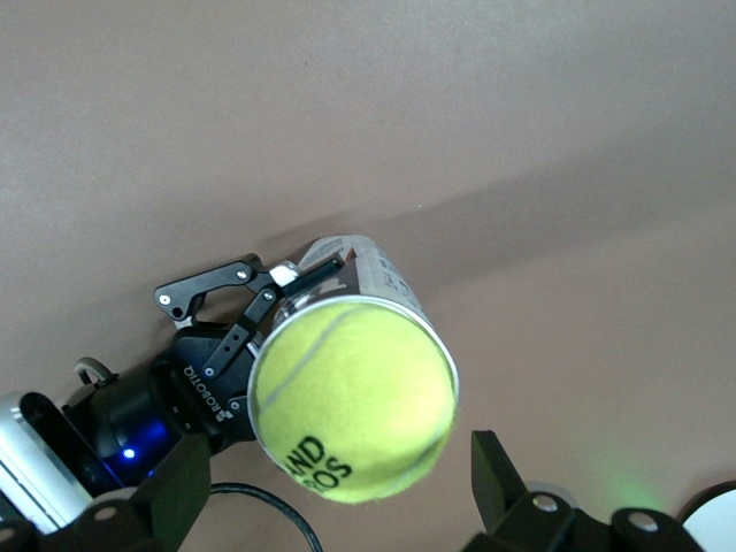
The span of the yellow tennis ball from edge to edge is 8 cm.
